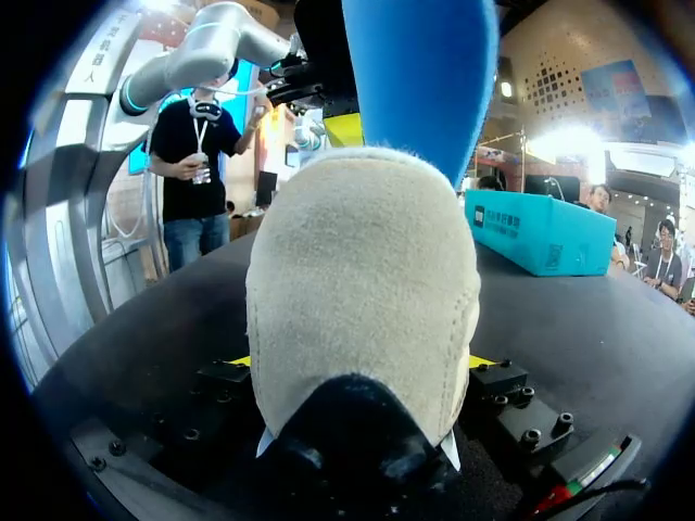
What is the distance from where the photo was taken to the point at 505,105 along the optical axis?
13.561 feet

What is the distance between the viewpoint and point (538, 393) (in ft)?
0.350

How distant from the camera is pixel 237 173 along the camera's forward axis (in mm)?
3276

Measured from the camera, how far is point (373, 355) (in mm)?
49

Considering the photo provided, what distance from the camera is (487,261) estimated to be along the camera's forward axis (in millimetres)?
397

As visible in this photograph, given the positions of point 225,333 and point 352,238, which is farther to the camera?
point 225,333

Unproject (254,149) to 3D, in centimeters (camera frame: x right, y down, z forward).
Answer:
(-209.8, -228.4, 364.4)

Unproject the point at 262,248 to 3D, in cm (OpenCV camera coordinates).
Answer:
(-2.7, -0.5, 5.7)

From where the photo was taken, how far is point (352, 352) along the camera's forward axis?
0.049 metres

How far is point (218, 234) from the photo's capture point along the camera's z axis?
37.65 inches

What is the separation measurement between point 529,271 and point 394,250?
414 mm

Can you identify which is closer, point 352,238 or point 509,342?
point 352,238

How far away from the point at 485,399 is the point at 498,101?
7.210 meters

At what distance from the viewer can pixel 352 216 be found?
5.1 centimetres

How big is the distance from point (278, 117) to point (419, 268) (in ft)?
18.224

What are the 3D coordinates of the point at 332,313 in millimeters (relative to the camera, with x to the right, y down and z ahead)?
(-7, 10, 50)

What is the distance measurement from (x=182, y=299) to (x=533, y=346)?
1.287 ft

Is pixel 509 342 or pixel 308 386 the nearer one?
pixel 308 386

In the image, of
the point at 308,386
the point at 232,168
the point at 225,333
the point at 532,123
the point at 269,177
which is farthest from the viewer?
the point at 532,123

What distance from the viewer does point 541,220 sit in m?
0.301

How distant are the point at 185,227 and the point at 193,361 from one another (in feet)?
3.043

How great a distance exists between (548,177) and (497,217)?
20.384 ft

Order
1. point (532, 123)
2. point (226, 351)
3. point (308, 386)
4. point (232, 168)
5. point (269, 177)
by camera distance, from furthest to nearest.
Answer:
1. point (532, 123)
2. point (232, 168)
3. point (269, 177)
4. point (226, 351)
5. point (308, 386)
